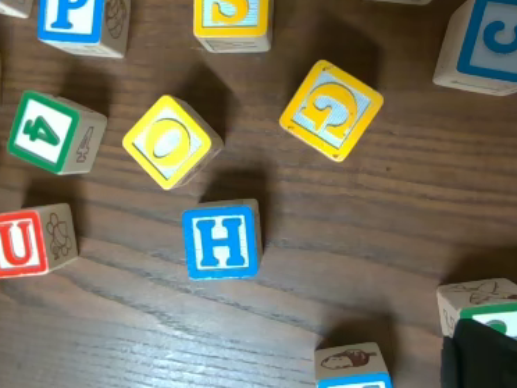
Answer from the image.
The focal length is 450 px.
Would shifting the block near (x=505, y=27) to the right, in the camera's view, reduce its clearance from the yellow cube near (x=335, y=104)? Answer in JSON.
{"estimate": "no"}
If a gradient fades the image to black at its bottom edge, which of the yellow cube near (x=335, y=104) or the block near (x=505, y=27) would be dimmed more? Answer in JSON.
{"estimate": "the yellow cube"}
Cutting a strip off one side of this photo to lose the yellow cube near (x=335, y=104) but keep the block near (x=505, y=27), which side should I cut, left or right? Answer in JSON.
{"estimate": "left"}
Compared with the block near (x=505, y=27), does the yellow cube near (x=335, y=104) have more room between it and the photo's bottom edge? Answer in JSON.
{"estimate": "no"}
